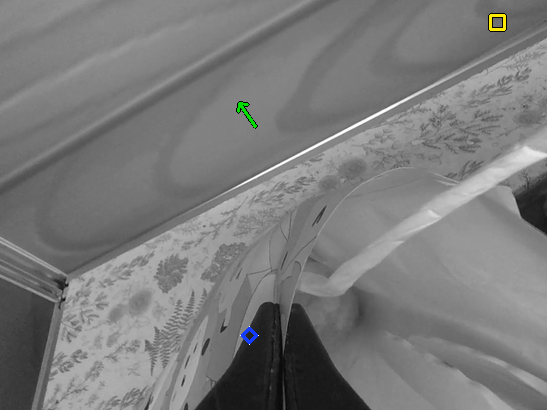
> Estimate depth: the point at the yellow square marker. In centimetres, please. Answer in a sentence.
From where the picture was taken, the point at the yellow square marker is about 50.1 centimetres away.
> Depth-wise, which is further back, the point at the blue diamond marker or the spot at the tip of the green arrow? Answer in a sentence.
Checking the point at the blue diamond marker against the spot at the tip of the green arrow, the farther from the camera turns out to be the spot at the tip of the green arrow.
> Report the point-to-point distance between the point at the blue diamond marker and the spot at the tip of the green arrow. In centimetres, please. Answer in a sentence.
The direct distance between the point at the blue diamond marker and the spot at the tip of the green arrow works out to 45.1 centimetres.
